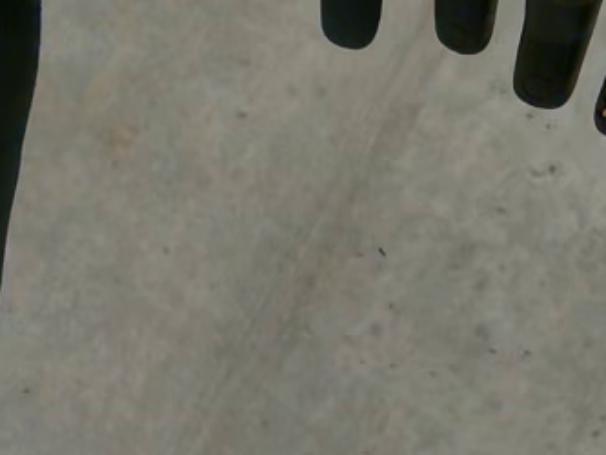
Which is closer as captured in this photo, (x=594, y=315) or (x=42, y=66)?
(x=594, y=315)

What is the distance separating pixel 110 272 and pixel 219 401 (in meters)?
0.20

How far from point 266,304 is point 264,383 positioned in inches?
3.22

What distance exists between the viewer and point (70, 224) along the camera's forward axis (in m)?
0.84

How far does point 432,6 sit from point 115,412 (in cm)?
55.0

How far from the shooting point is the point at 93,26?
0.88m

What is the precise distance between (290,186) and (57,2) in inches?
15.22

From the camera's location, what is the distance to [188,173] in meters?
0.81

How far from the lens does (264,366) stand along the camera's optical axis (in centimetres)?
74.1

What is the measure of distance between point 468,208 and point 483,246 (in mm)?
41

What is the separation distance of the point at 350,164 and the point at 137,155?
9.77 inches

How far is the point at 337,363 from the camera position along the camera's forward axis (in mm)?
721

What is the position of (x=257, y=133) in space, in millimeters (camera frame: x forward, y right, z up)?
(796, -49, 100)

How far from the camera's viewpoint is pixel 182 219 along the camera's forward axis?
0.80 metres

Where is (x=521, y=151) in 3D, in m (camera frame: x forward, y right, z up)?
(0.714, 0.216, 0.074)

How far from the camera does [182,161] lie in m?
0.81

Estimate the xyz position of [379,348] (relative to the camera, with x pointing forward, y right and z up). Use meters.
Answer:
(0.713, 0.077, -0.122)

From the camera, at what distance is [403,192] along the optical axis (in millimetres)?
739

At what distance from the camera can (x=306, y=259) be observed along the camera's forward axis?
0.75 metres
